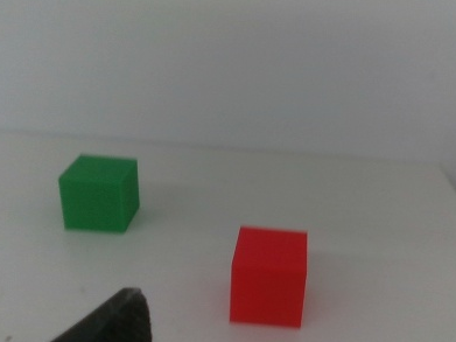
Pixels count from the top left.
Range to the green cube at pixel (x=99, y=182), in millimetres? 444 mm.
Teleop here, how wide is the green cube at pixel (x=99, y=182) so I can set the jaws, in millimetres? 68 mm.
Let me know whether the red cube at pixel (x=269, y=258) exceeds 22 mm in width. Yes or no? Yes.
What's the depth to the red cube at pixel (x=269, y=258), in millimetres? 359 mm.
